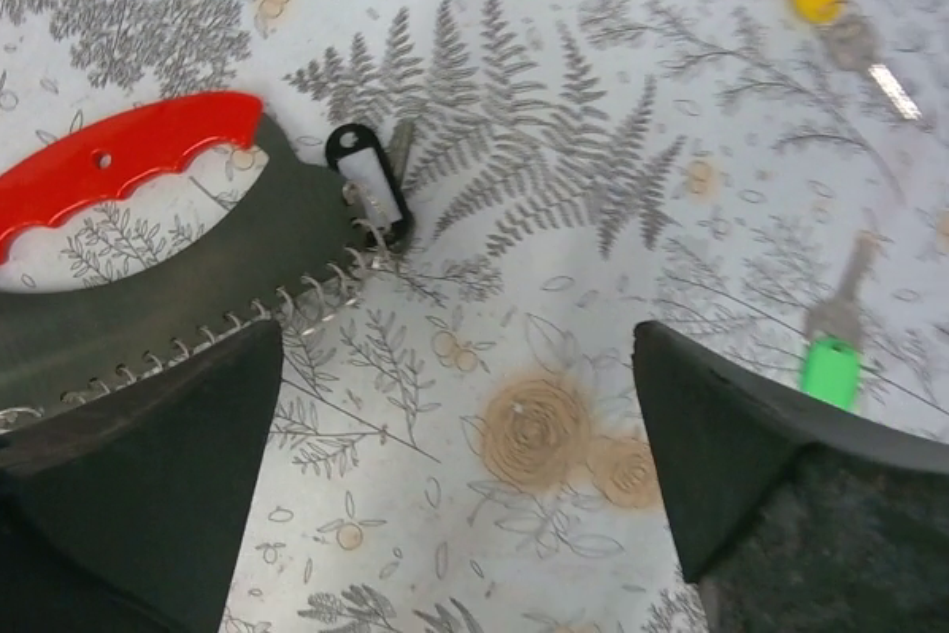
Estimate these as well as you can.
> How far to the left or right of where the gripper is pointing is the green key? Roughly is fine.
right by 148 mm
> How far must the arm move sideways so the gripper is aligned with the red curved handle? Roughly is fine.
left by 129 mm
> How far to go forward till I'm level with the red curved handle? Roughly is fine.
88 mm
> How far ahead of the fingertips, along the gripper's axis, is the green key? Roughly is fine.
40 mm
